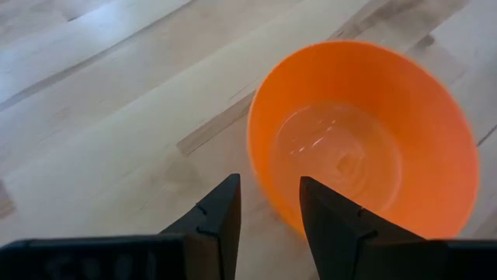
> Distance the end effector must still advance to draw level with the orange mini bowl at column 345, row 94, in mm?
77 mm
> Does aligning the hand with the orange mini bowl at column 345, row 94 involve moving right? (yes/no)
yes
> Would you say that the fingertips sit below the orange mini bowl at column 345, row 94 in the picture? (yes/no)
yes
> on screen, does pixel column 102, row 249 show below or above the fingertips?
below
